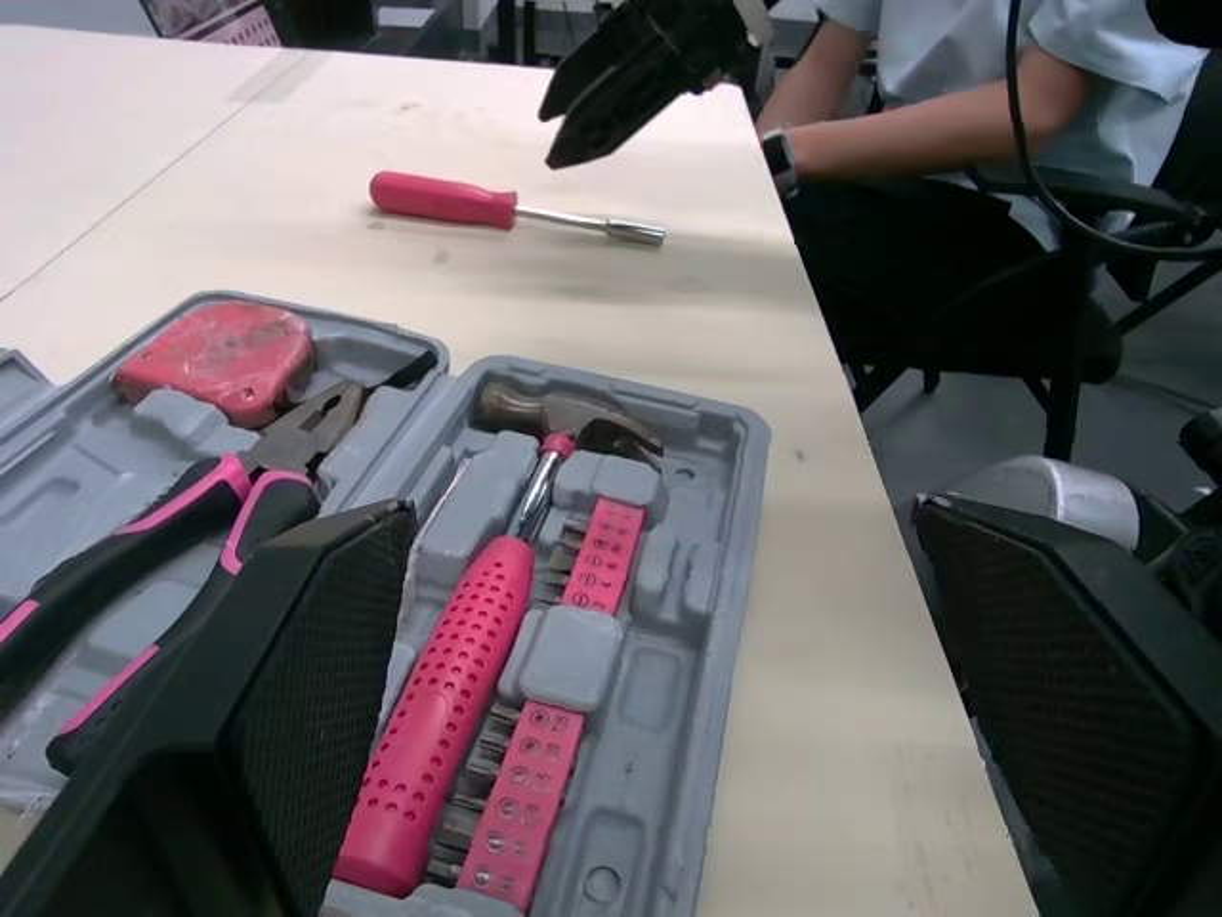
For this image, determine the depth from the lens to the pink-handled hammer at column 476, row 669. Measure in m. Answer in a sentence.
The camera is separated from the pink-handled hammer at column 476, row 669 by 0.197 metres.
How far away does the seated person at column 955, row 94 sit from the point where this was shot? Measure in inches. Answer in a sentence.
The distance between the lens and the seated person at column 955, row 94 is 31.7 inches.
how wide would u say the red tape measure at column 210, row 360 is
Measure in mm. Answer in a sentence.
To fit around the red tape measure at column 210, row 360, the fingers should spread 60 millimetres.
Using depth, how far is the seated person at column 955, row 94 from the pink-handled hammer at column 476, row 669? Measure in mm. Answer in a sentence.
The Euclidean distance from the seated person at column 955, row 94 to the pink-handled hammer at column 476, row 669 measures 858 millimetres.
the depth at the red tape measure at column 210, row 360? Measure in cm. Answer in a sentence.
The estimated depth of the red tape measure at column 210, row 360 from the camera is 28.0 centimetres.
